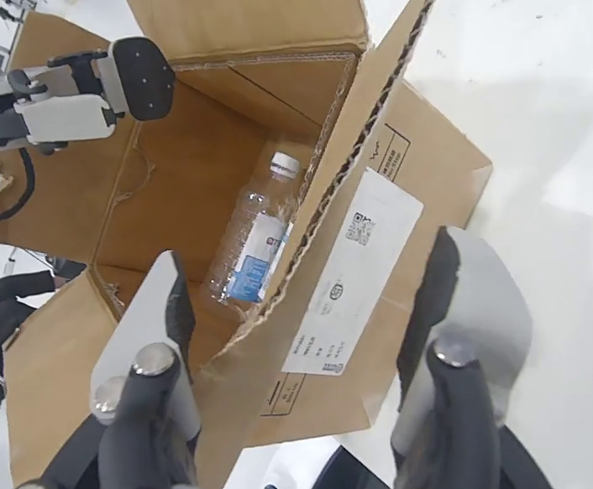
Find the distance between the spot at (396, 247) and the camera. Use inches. 9.5 inches
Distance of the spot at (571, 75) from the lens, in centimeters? 25.6 centimeters
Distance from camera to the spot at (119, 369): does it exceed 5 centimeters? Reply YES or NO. YES
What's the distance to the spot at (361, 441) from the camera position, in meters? 0.308 meters
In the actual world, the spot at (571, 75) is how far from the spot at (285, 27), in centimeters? 19.2 centimeters
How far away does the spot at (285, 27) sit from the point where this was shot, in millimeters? 234 millimeters
